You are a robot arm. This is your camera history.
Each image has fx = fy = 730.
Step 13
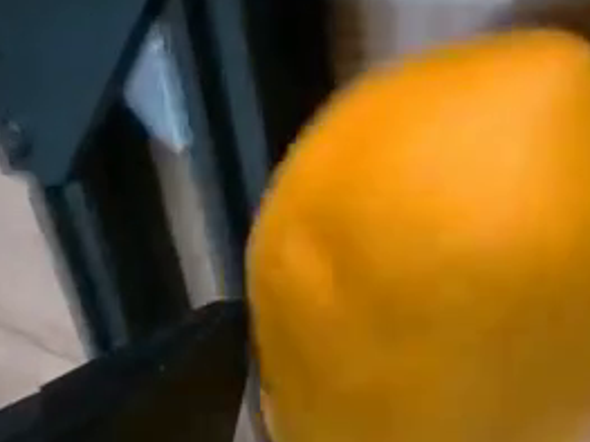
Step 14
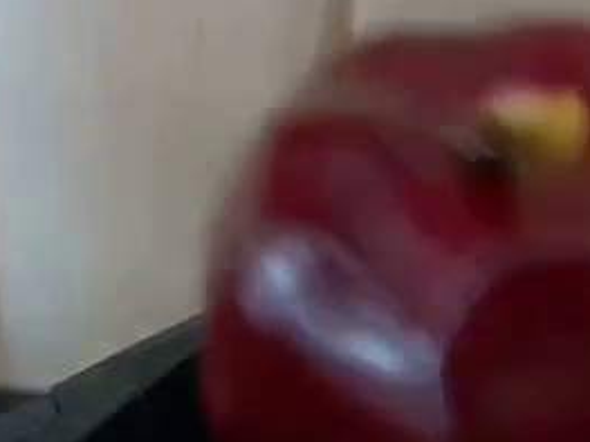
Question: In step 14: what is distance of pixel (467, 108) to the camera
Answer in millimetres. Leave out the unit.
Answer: 73

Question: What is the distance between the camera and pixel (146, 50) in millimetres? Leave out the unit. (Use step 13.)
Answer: 134

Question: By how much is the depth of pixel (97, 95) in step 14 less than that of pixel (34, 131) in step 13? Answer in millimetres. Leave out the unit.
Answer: 39

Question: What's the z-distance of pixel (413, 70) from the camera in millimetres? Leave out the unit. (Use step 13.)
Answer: 91

